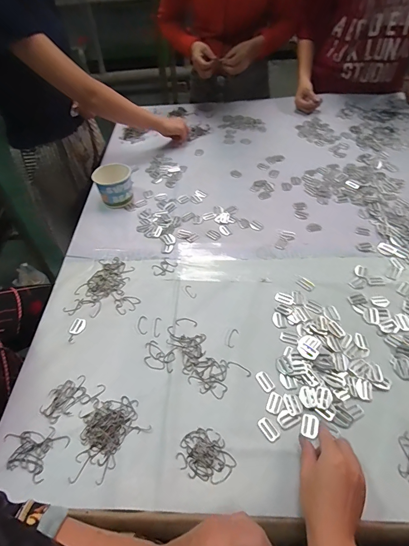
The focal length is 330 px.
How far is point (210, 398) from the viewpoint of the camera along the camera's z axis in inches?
20.51

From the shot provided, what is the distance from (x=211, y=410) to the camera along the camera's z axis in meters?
0.51

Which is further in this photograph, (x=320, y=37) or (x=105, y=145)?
(x=320, y=37)

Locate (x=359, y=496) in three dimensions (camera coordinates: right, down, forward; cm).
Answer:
(17.7, 25.7, 38.5)

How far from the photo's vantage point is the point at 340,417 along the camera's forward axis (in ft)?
1.64

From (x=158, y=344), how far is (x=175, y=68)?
236.9 centimetres

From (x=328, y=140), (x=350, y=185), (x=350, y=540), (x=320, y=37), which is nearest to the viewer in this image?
(x=350, y=540)

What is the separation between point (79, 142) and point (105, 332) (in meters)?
0.68

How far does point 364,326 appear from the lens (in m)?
0.60

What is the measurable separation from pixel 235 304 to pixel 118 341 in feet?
0.75

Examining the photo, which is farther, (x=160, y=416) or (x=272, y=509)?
(x=160, y=416)

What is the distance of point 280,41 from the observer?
1193mm

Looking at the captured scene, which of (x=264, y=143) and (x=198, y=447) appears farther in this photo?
(x=264, y=143)

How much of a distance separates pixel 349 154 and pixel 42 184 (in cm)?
91.2

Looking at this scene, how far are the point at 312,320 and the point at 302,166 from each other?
517mm

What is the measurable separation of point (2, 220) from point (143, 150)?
0.79 m

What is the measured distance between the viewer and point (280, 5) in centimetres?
113.9

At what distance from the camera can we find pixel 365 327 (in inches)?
23.51

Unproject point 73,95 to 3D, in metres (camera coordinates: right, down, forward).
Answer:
(-0.364, -0.489, 0.910)

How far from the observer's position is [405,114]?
1131 millimetres

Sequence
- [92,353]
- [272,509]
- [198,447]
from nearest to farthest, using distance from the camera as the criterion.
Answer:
1. [272,509]
2. [198,447]
3. [92,353]

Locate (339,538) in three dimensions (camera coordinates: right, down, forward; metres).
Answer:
(0.140, 0.277, 0.348)

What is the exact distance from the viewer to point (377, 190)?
0.86 meters
